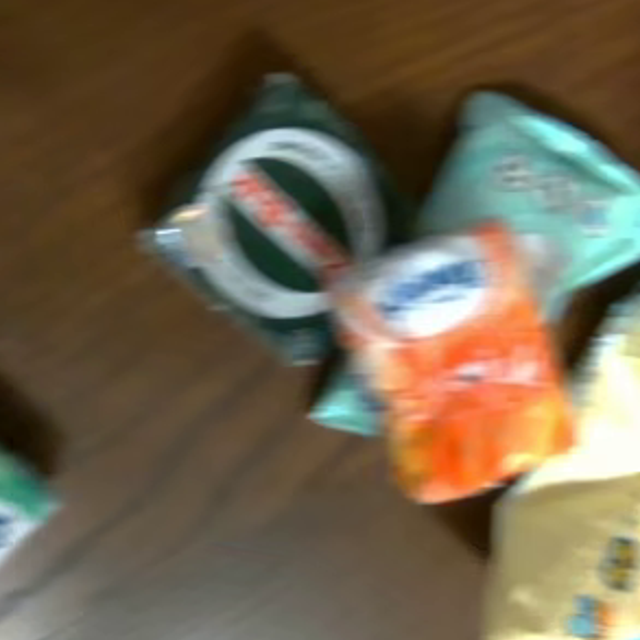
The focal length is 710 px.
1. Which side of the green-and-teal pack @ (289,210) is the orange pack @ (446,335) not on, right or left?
left
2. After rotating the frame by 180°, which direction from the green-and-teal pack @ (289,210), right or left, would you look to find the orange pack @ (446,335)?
left
